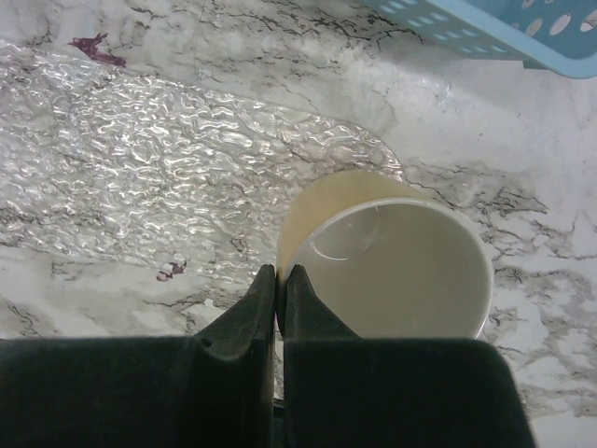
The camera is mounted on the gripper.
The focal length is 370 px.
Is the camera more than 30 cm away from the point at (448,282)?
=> No.
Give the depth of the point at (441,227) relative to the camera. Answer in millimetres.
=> Its depth is about 148 mm.
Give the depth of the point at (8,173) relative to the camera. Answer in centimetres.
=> It's roughly 21.2 cm from the lens.
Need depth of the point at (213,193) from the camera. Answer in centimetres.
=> 22.3 cm.
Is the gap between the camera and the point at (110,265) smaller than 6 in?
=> No.
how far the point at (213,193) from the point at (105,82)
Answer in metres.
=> Best guess: 0.083 m.
